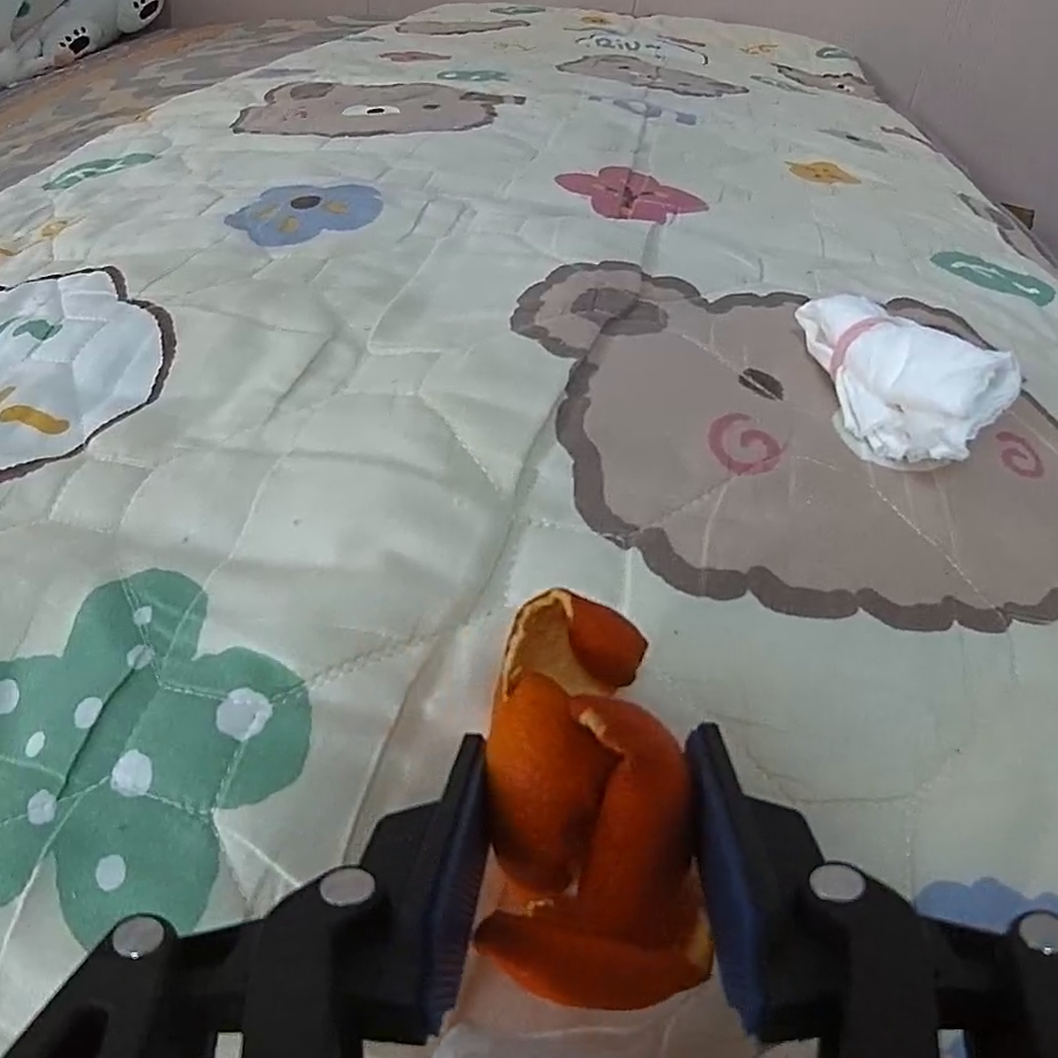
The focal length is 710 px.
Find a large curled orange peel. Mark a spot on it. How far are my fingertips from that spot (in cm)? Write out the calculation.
Where the fingertips would meet: pixel (585, 762), depth ≈ 13.1 cm
Large curled orange peel: pixel (602, 925), depth ≈ 9.8 cm
Ahead = object depth − fingertip depth = 9.8 − 13.1 = -3.3 cm
Right of the fingertips ≈ 0.3 cm
Down from the fingertips ≈ 1.8 cm
Total distance = √(ahead² + right² + down²) = √((-3.3)² + 0.3² + 1.8²) = 3.8 cm
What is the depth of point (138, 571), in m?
0.152
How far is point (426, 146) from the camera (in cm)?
37.9
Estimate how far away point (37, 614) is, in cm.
13.7
